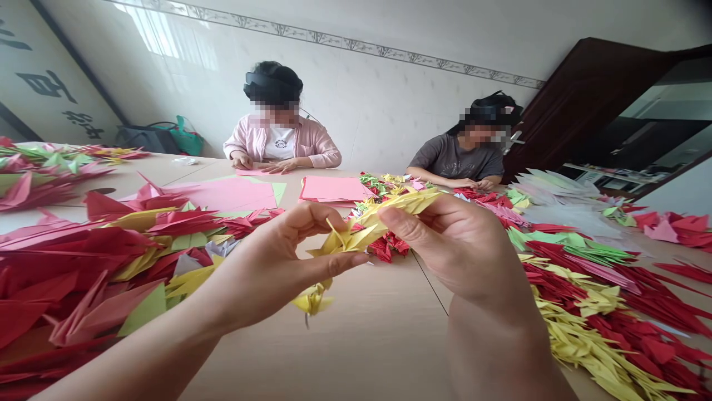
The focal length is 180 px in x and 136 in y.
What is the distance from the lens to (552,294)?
13.20 inches

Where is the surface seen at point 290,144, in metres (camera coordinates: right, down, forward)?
(-0.290, -0.364, 0.851)

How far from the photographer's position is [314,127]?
0.870m

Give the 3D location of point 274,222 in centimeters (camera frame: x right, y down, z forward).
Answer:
(-5.4, 2.0, 12.4)

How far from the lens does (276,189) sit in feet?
2.058

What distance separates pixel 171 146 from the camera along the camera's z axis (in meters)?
1.473

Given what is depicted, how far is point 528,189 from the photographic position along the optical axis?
897mm

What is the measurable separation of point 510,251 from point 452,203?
0.049 m

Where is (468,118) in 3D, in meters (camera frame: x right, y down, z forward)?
(0.605, -0.557, 0.893)

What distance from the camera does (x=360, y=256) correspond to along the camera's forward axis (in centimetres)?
13.0

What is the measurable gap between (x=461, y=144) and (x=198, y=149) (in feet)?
7.352

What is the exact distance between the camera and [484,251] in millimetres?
103

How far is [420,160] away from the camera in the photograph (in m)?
1.000

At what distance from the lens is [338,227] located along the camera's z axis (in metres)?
0.140

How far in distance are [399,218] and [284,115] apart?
2.851ft
